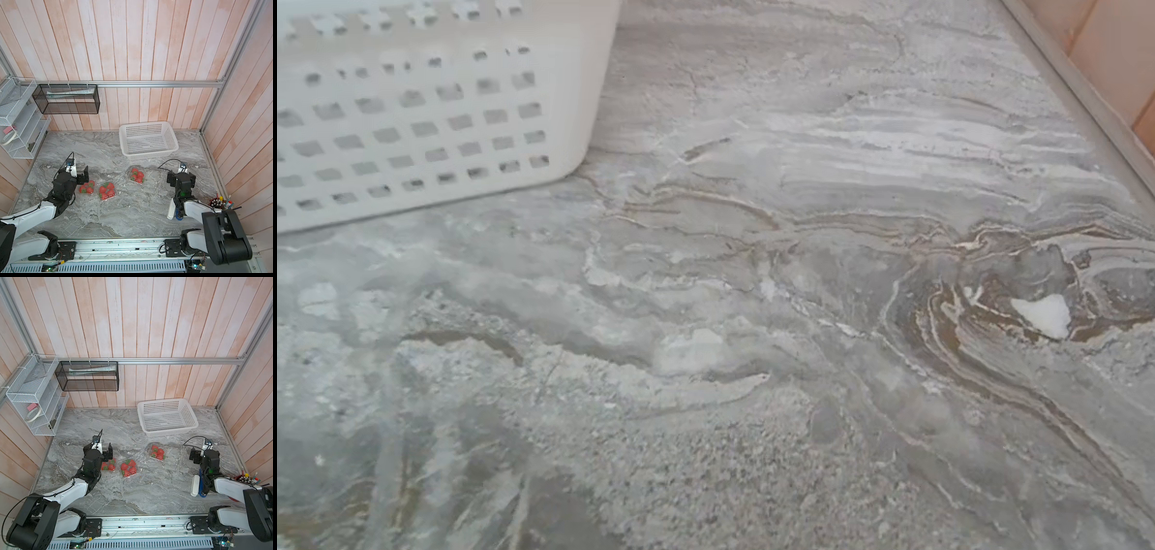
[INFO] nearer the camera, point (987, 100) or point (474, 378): point (474, 378)
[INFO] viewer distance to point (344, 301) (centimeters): 23.4
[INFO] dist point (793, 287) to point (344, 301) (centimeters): 15.6
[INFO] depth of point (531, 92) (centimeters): 20.9
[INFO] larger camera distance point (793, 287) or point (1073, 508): point (793, 287)
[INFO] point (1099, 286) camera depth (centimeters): 24.4
